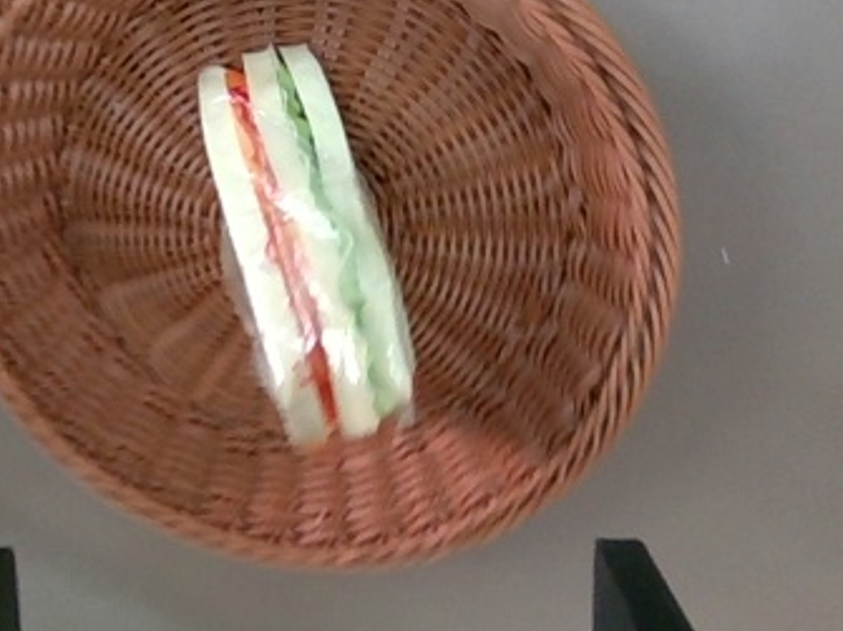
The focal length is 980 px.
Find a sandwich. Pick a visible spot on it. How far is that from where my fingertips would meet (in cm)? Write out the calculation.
Where the fingertips would meet: at (300, 513), depth ≈ 16.3 cm
Sandwich: at (303, 247), depth ≈ 34.2 cm
Forward = object depth - fingertip depth = 34.2 - 16.3 = 17.9 cm
Right of the fingertips ≈ -1.2 cm
Down from the fingertips ≈ -3.6 cm
Total distance = √(forward² + right² + down²) = √(17.9² + (-1.2)² + (-3.6)²) = 18.3 cm
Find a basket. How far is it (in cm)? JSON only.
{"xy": [41, 340], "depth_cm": 42.8}
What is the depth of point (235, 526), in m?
0.430
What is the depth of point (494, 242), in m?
0.413
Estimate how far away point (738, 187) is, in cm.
40.7
